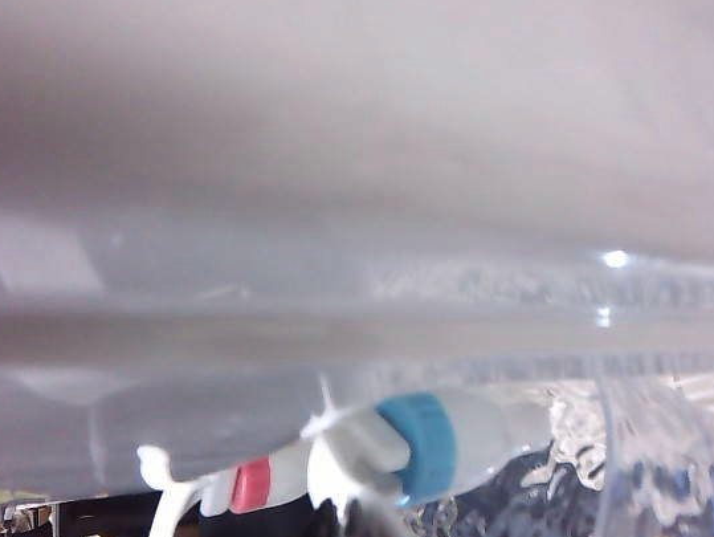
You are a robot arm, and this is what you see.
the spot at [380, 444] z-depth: 12.2 cm
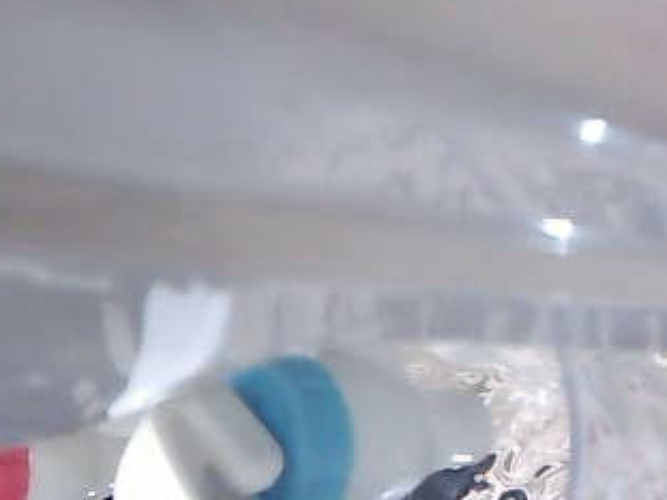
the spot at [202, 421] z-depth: 12.5 cm
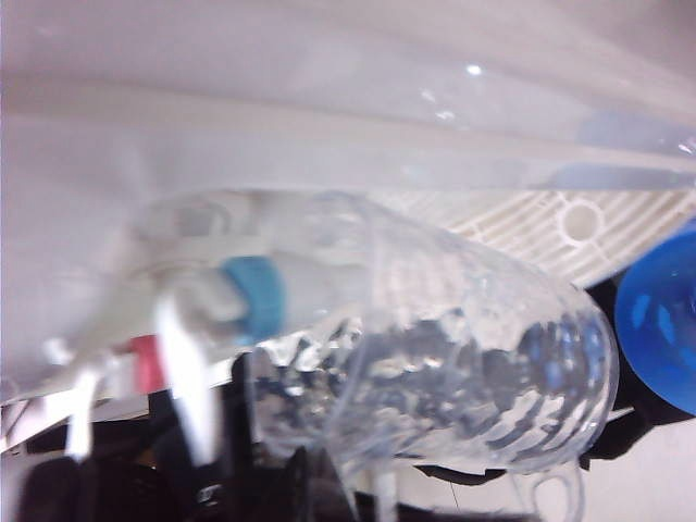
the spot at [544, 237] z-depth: 26.7 cm
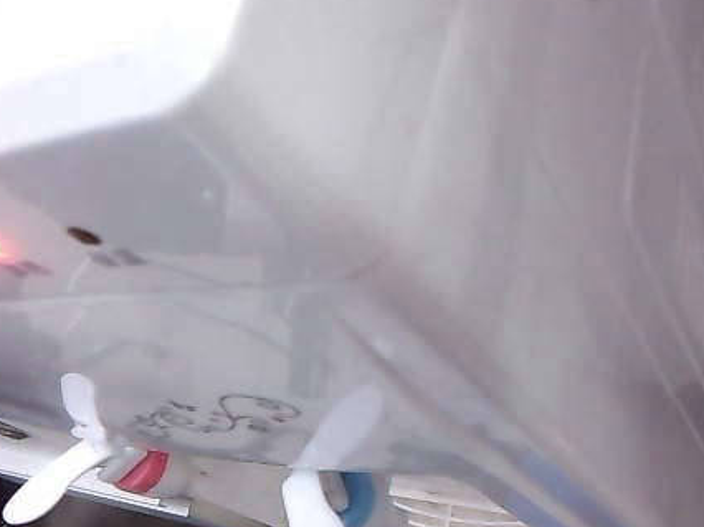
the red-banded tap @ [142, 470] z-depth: 31.0 cm
